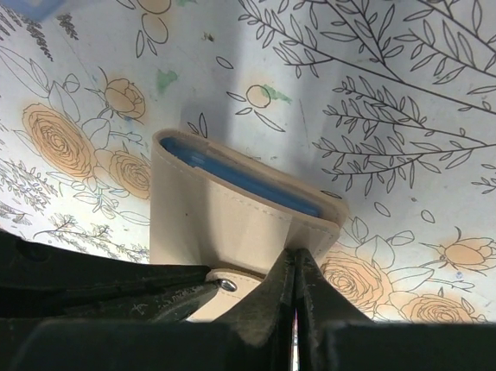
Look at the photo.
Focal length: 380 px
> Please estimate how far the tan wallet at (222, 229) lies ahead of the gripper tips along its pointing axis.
about 0.7 centimetres
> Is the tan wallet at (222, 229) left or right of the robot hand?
left
